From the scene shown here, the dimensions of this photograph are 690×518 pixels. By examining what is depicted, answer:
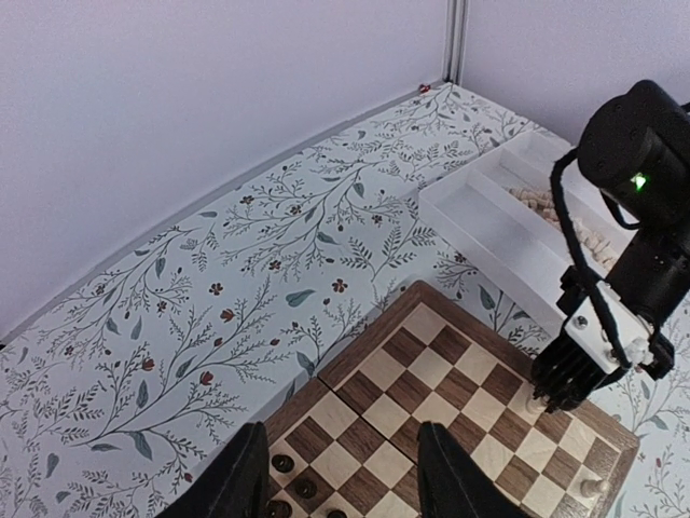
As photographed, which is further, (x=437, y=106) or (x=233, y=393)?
(x=437, y=106)

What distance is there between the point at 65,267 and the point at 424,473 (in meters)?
0.52

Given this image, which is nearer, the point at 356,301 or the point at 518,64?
the point at 356,301

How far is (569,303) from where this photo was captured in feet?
0.70

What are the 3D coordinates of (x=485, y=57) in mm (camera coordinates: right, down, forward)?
(297, -404, 647)

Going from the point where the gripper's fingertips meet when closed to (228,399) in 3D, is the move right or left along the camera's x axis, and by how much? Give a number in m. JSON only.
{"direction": "left", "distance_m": 0.110}

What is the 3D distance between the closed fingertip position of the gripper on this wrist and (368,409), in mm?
212

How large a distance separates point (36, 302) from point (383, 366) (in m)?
0.48

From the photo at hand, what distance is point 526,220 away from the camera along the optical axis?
42.2 cm

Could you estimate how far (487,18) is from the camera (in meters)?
0.58

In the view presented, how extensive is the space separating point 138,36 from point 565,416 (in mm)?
583

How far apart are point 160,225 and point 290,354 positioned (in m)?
0.28

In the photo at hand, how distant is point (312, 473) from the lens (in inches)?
10.14

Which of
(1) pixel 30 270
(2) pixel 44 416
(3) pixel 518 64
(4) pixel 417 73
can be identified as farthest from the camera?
(4) pixel 417 73

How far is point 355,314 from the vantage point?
375mm

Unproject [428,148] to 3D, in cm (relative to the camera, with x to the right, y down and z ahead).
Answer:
(13.4, -16.3, 54.4)

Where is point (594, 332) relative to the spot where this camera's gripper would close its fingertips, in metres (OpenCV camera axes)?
(0.129, -0.011, 0.062)

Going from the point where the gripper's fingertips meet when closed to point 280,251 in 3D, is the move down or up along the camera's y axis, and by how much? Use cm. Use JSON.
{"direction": "up", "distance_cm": 5.4}

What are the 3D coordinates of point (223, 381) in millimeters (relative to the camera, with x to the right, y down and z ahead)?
(-117, 126, 337)

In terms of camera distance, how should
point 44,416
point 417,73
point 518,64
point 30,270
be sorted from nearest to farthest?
point 44,416 → point 30,270 → point 518,64 → point 417,73

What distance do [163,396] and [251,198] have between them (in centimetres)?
28.6

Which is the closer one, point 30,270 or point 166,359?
point 166,359

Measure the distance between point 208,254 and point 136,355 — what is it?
0.15 m

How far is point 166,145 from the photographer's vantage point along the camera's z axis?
1.422ft

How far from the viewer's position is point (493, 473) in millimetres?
244

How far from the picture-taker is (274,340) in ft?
1.19

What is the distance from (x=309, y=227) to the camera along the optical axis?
456 millimetres
